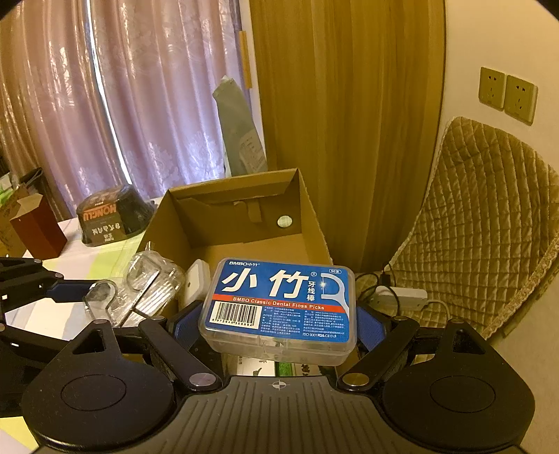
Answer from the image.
Please tell me the depth of the power strip as seen from the camera. Measure in cm. Roughly is fine. -> 63 cm
Figure out whether pixel (443, 152) or pixel (118, 157) is nearer the camera. -> Pixel (443, 152)
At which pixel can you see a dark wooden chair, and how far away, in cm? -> Not found
